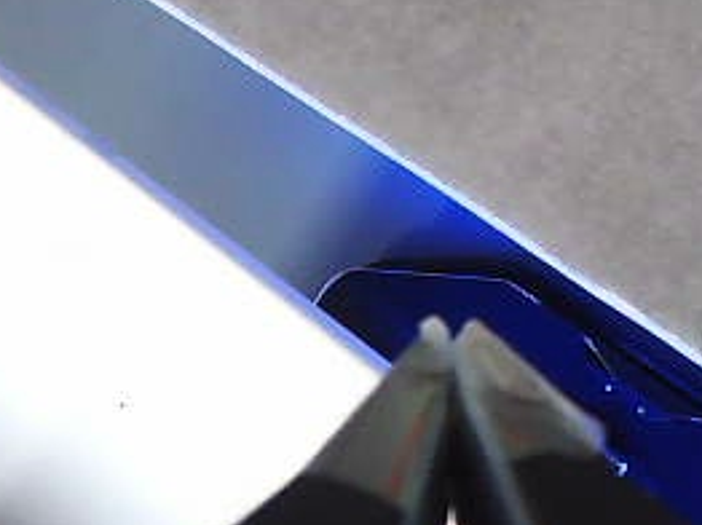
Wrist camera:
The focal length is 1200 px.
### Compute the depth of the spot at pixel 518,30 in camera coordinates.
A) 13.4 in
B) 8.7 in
A

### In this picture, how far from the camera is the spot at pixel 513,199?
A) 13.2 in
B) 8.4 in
A

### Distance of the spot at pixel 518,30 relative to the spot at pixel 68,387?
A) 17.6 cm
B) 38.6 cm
A

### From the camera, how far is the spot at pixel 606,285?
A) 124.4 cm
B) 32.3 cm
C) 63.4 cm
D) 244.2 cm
B

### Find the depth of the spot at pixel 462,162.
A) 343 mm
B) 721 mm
A

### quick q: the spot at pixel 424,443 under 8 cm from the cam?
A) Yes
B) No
B

